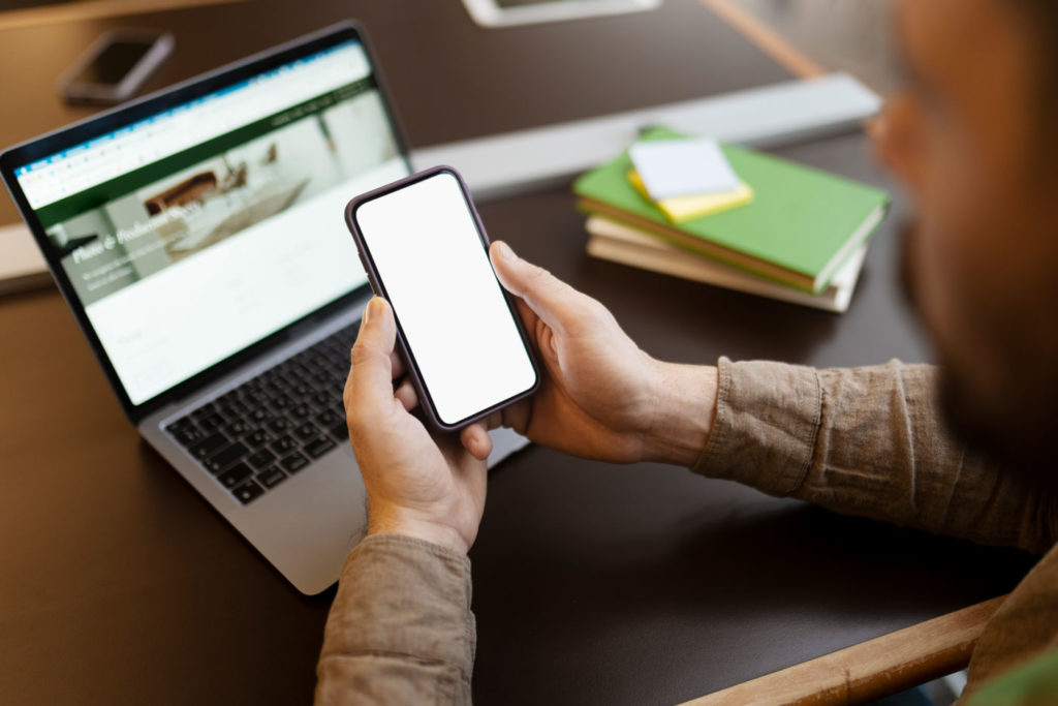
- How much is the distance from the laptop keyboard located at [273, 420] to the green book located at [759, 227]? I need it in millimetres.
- approx 338 millimetres
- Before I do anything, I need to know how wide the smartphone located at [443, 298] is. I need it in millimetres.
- I'd put it at 58 millimetres.
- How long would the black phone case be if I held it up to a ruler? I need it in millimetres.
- I'd put the black phone case at 135 millimetres.
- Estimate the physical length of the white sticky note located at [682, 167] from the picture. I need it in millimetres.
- It's about 74 millimetres long.
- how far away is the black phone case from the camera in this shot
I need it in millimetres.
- It's 601 millimetres away.
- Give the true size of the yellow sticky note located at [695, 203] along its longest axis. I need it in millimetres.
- Maybe 83 millimetres.
